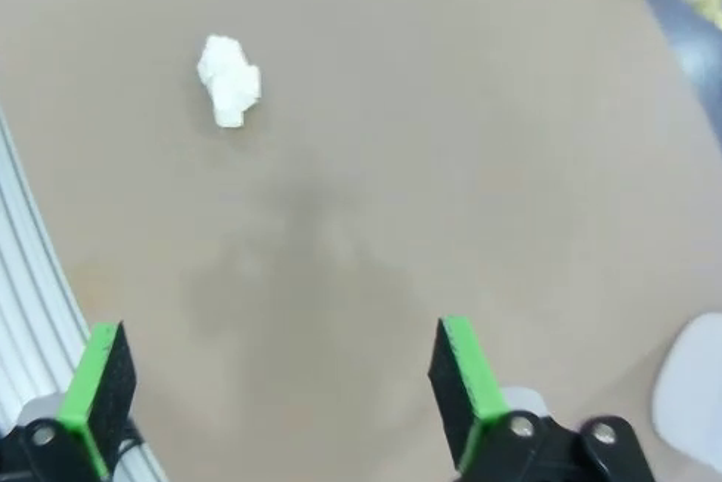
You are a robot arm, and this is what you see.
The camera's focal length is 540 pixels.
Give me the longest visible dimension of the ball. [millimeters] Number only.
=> 69
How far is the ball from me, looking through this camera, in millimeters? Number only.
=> 408
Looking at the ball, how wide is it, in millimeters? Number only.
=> 44
